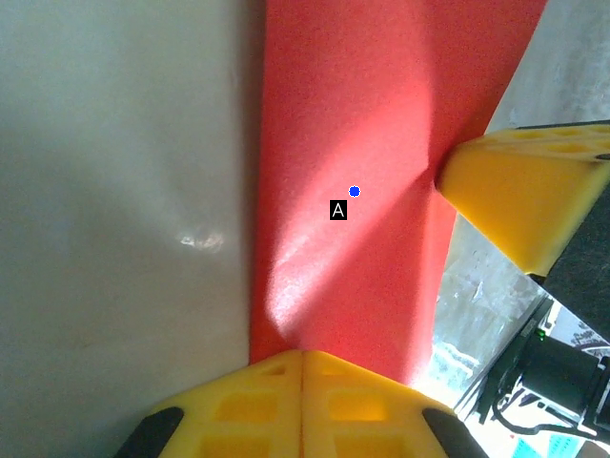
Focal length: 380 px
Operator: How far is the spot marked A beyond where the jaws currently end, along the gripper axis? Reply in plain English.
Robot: The approach-axis offset between the TCP and the spot marked A is 0.011 m.
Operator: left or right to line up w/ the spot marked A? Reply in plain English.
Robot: From the hand's current position, the spot marked A is to the right.
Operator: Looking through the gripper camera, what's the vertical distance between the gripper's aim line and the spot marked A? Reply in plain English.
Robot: The TCP, moving up or down in the tool frame to center on the spot marked A, needs to go 0.043 m up.
